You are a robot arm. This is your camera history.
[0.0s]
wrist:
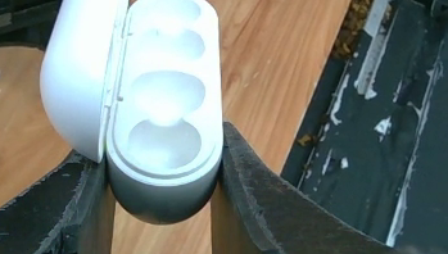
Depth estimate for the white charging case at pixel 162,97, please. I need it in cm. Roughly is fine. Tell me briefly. Maybe 12 cm.
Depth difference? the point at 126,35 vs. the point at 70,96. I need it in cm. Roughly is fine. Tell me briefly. 2 cm farther.
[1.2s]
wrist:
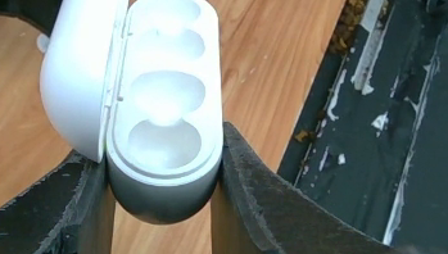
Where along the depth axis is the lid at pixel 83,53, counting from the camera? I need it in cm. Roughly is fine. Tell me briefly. It's roughly 10 cm from the lens.
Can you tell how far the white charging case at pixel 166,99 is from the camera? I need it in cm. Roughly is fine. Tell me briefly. 12 cm or so.
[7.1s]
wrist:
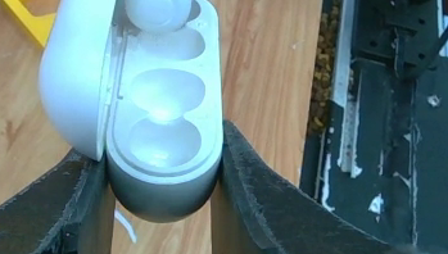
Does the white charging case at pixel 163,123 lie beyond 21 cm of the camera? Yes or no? no
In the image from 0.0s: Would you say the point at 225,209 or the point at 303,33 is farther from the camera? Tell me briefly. The farther one is the point at 303,33.
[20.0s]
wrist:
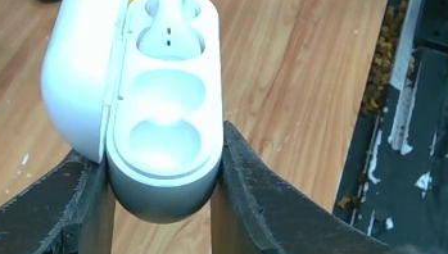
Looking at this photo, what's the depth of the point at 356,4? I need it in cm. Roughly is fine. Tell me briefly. The camera is 50 cm from the point at 356,4.
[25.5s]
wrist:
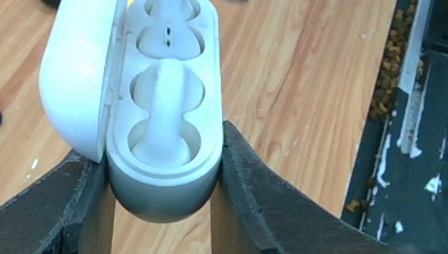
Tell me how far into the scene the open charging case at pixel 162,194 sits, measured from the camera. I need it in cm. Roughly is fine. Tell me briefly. It's roughly 11 cm from the lens.
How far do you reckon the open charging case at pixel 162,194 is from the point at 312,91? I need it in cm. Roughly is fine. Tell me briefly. Around 35 cm.
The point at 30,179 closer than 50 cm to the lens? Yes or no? yes
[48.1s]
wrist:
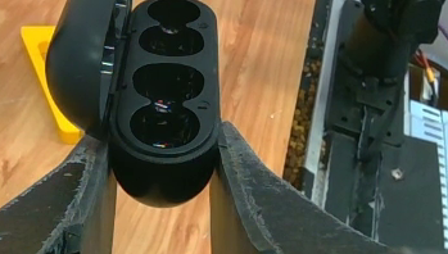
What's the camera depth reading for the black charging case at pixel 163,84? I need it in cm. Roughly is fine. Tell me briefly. Roughly 13 cm from the viewpoint.
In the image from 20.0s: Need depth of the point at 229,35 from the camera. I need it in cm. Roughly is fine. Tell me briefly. That's 47 cm.
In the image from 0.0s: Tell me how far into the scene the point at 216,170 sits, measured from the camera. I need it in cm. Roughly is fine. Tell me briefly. Its depth is about 11 cm.
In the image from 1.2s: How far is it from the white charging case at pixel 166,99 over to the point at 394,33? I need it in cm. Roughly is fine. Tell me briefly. Straight line: 37 cm.
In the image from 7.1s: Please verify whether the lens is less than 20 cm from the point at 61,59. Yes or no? yes
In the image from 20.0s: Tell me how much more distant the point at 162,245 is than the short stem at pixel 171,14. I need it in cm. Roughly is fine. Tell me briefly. Around 24 cm deeper.
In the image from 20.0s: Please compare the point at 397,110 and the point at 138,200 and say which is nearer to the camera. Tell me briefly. The closer one is the point at 138,200.
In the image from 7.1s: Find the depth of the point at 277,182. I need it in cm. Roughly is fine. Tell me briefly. Roughly 10 cm from the viewpoint.
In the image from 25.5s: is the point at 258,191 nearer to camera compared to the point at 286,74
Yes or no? yes
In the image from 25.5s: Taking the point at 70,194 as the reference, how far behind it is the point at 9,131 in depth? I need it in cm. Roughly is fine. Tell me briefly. 32 cm behind.
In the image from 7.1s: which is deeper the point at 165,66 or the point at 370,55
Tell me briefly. I think the point at 370,55.
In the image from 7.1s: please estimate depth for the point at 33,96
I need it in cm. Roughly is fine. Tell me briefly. Approximately 40 cm.
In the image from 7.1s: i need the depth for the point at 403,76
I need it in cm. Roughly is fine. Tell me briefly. I'd say 46 cm.
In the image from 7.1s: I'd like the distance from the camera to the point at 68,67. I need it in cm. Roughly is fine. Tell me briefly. The depth is 10 cm.
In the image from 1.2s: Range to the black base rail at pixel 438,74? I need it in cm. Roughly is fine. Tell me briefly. 43 cm from the camera.
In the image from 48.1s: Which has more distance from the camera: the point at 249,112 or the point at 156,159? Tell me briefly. That would be the point at 249,112.
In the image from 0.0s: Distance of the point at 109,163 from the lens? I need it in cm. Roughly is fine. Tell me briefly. 11 cm, roughly.
